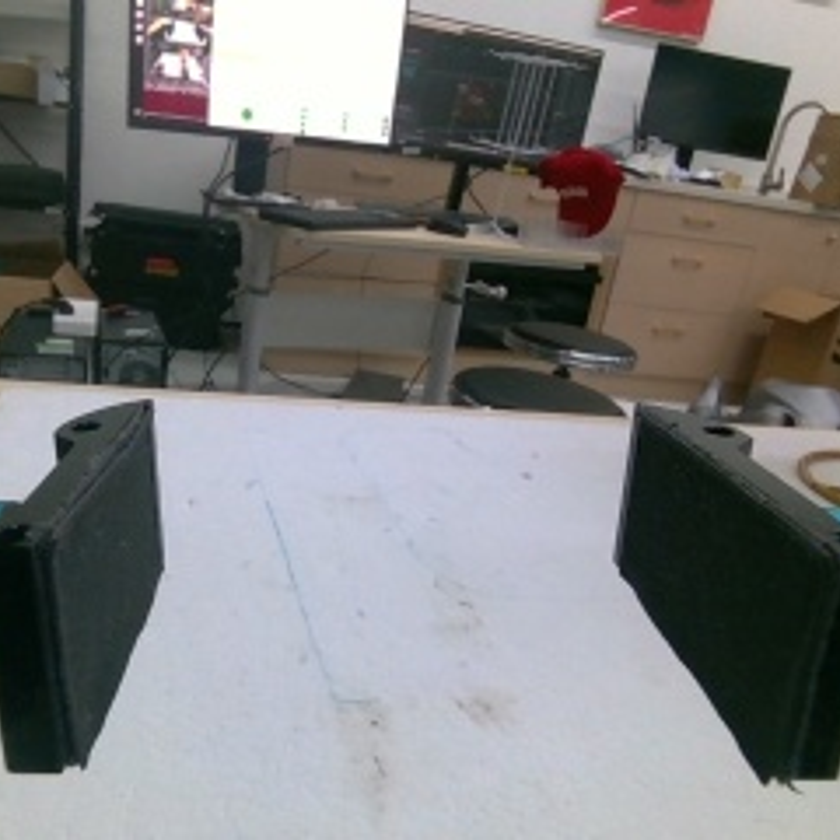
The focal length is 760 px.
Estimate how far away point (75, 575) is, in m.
0.075
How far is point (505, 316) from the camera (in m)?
2.850
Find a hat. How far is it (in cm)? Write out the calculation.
Location: (579, 169)
Opposite edges: (540, 166), (615, 204)
Apparent size = √((615 - 540)² + (204 - 166)²) = 84 px
Actual size ≈ 20.2 cm
Depth = focal length × actual size / apparent size = 760 × 20.2 / 84 = 182.8 cm
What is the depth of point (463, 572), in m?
0.299
